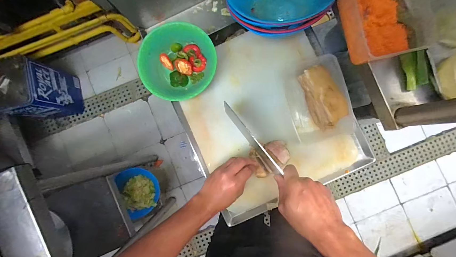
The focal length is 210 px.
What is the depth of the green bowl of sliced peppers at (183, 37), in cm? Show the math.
Edges: (136, 61), (217, 61)
Real span ≈ 18.7 cm
Span in pixels = 217 - 136 = 81 px
Depth = focal length * real span / span in pixels = 210 * 18.7 / 81 = 48.5 cm
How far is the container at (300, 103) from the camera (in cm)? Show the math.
Edges: (306, 61), (327, 137)
Real span ≈ 17.8 cm
Span in pixels = sqrt((327 - 306)^2 + (137 - 61)^2) = 79 px
Depth = focal length * real span / span in pixels = 210 * 17.8 / 79 = 47.3 cm
